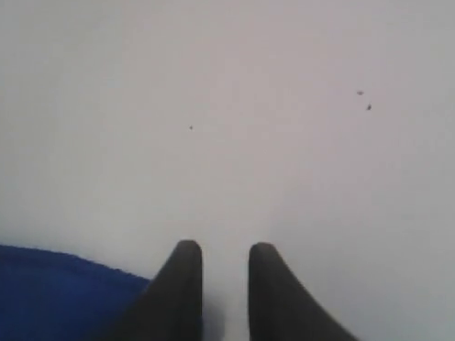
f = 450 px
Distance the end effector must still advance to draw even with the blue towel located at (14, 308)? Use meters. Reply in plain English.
Only counting the approach direction, the blue towel located at (14, 308) is forward of the fingertip plane by 0.023 m.
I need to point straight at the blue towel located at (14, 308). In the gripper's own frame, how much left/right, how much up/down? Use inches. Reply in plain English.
In the gripper's frame, pointing the fingers straight at the blue towel located at (14, 308) calls for a shift of 2.7 in to the left and 1.1 in down.
